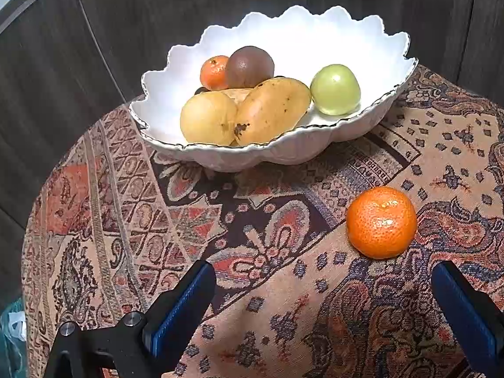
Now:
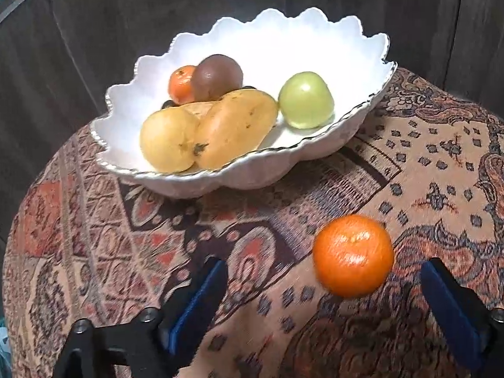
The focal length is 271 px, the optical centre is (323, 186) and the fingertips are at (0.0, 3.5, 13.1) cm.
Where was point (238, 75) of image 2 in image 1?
[270, 65]
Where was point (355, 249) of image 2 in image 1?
[386, 214]
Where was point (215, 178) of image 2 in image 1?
[262, 151]
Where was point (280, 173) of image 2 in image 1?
[317, 150]
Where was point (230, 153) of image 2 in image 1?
[272, 132]
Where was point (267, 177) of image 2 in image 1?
[307, 152]
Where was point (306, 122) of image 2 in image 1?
[336, 109]
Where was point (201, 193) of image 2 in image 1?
[244, 168]
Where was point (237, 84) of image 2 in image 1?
[269, 74]
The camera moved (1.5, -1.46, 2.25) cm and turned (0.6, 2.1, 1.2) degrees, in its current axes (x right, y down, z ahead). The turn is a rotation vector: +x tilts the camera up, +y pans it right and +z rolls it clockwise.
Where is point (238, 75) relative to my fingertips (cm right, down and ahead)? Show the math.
Same point in image 1: (270, 65)
Lens distortion: too large to triangulate
Estimated depth ≈ 24.2 cm
Right of the camera ≈ -8.4 cm
Down from the camera ≈ -11.0 cm
Offset = (right, down, depth) - fingertips = (-8.4, -11.0, 24.2) - (0.0, 3.5, 13.1) = (-8.4, -14.5, 11.1) cm
Between the fingers? no
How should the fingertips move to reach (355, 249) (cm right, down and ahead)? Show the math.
Same point in image 1: (386, 214)
Lens distortion: small
With the camera's turn undone = (386, 214) rotated by (-0.6, -2.1, -1.2) degrees = (376, 215)
Disparity in y = 215 - 249 = -34 px
Pixels from centre = 215 - 186 = 29 px
Depth = (focal length · move down - pixels from centre · move ahead) / disparity = (271 · (-1.46) - 29 · 2.25) / (-34) = (-395.66 - 65.25) / (-34) = -460.91 / (-34) = 13.6 cm
Right of the camera ≈ 1.7 cm
Down from the camera ≈ 3.3 cm
Offset = (right, down, depth) - fingertips = (1.7, 3.3, 13.6) - (0.0, 3.5, 13.1) = (1.7, -0.2, 0.5) cm
Between the fingers? maybe
